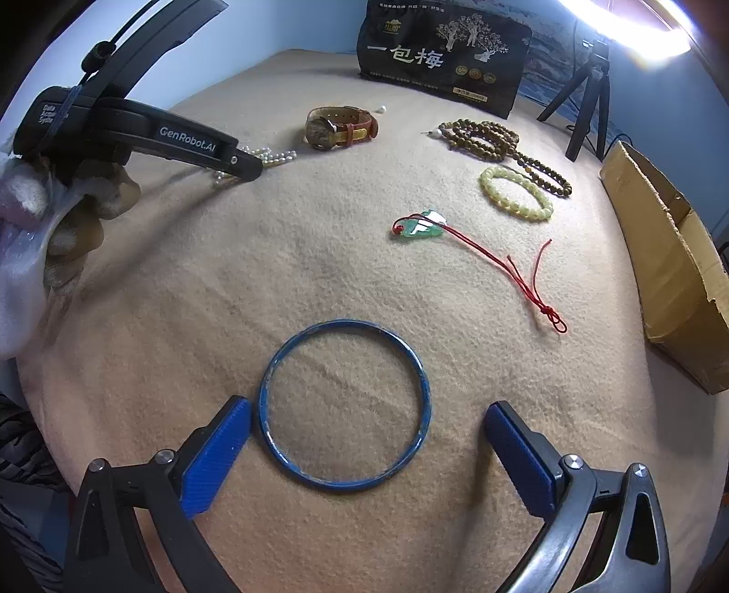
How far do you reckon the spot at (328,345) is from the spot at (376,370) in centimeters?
2.3 cm

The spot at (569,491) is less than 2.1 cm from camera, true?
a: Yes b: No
b

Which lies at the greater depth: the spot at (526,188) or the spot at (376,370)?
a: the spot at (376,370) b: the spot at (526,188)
b

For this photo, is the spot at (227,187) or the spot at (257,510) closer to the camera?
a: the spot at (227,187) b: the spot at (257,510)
b

